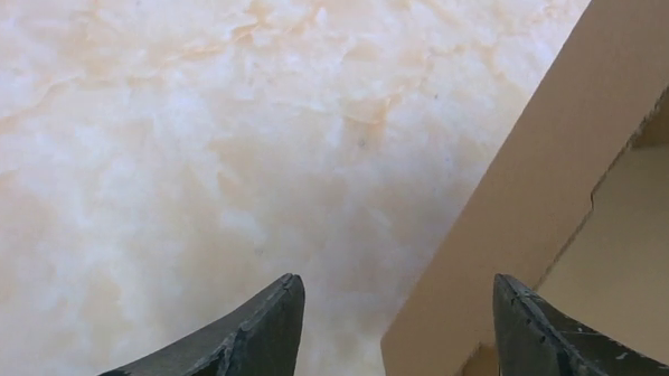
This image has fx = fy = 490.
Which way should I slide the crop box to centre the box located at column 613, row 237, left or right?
right
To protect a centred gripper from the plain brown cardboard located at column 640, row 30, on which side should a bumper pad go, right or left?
right
